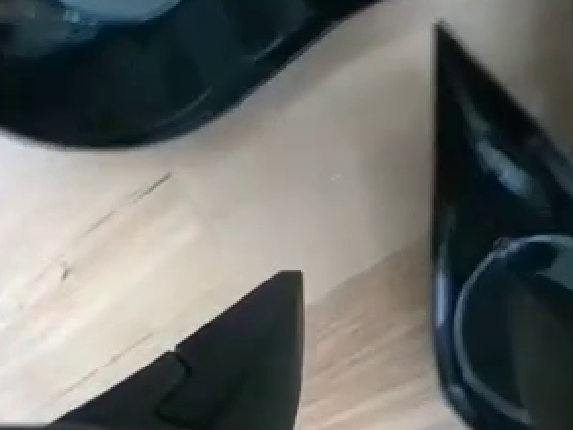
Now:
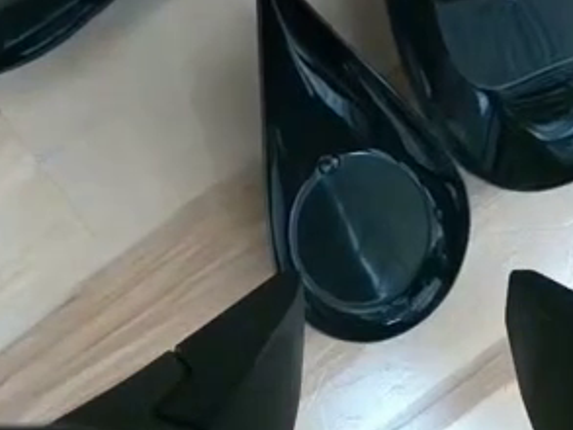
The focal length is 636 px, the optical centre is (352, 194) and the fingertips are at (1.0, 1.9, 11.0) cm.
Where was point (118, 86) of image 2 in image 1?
[285, 156]
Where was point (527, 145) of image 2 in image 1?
out of view
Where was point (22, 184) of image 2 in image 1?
[186, 246]
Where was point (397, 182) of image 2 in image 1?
out of view
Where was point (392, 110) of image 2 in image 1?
out of view
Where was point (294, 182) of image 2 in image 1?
[465, 265]
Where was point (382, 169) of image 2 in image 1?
[568, 256]
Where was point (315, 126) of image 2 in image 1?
[492, 203]
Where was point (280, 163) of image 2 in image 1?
[450, 243]
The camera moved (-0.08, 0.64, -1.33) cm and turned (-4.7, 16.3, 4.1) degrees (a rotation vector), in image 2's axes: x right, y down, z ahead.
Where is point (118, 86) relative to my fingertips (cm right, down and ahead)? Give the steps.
Same point in image 1: (285, 156)
Lens distortion: small
Corrected for the turn = (285, 156) rotated by (4.7, -16.3, -4.1) degrees = (85, 110)
Shift in x = 85 - 118 = -33 px
Pixels from centre = 85 - 352 = -267 px
Depth = (focal length * move right - pixels from centre * move ahead) / shift = (636 * (-0.08) - (-267) * (-1.33)) / (-33) = (-50.88 - 355.11) / (-33) = -405.99 / (-33) = 12.3 cm
Right of the camera = (x - centre x) * depth / focal length = (118 - 352) * 12.3 / 636 = -4.5 cm
Down from the camera = (y - centre y) * depth / focal length = (86 - 194) * 12.3 / 636 = -2.1 cm
Offset = (right, down, depth) - fingertips = (-4.5, -2.1, 12.3) - (1.0, 1.9, 11.0) = (-5.5, -4.0, 1.3) cm
Between the fingers? no
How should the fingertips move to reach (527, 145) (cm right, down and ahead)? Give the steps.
Same point in image 1: out of view, so can't triangulate
Depth ~ 14.6 cm
Right of the camera = (x - centre x) * depth / focal length = (527 - 352) * 14.6 / 636 = 4.0 cm
Down from the camera = (y - centre y) * depth / focal length = (145 - 194) * 14.6 / 636 = -1.1 cm
Offset = (right, down, depth) - fingertips = (4.0, -1.1, 14.6) - (1.0, 1.9, 11.0) = (3.0, -3.0, 3.6) cm
Between the fingers? no
